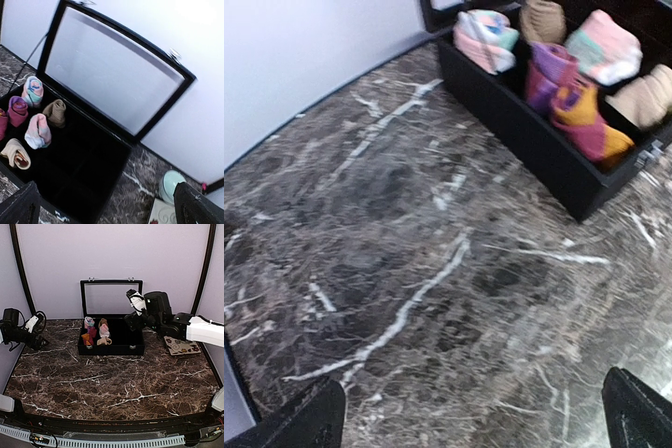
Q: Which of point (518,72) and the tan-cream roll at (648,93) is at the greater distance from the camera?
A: point (518,72)
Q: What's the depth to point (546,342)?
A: 24.8 cm
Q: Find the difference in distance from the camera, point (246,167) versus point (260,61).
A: 5.1 cm
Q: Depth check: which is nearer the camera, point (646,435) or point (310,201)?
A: point (646,435)
